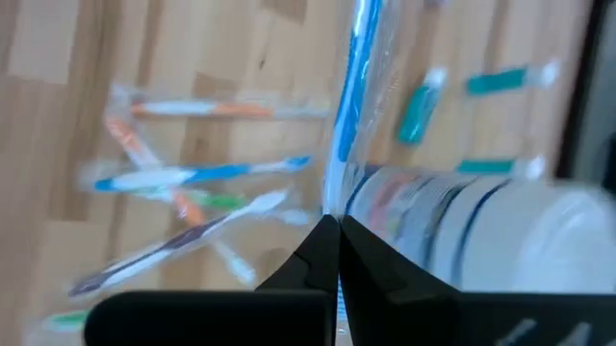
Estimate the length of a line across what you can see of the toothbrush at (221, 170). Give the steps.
Actual size ≈ 18.8 cm
Edges: (94, 184), (309, 162)
Apparent size = sqrt((309 - 94)^2 + (184 - 162)^2) = 216 px
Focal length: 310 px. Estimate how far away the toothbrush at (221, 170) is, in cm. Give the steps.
Depth = focal length * actual size / apparent size = 310 * 18.8 / 216 = 27.0 cm
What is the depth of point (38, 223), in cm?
23.3
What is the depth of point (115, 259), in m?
0.257
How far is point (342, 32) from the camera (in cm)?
32.6
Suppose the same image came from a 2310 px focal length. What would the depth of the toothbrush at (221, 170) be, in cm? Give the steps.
Depth = focal length * actual size / apparent size = 2310 * 18.8 / 216 = 201.1 cm
